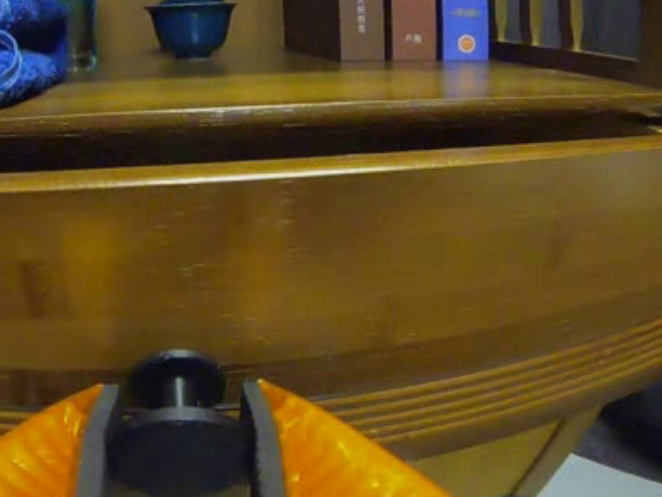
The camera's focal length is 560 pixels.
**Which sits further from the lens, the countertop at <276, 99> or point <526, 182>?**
The countertop at <276, 99>, it's more distant.

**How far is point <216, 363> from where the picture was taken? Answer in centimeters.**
Its depth is about 15.6 cm.

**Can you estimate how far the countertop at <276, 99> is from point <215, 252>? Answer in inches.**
~3.5 in

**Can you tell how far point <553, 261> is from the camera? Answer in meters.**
Somewhere near 0.180 m.

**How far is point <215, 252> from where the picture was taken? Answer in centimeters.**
Close to 14.5 cm.

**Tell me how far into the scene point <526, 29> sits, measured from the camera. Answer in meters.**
0.367 m from the camera.

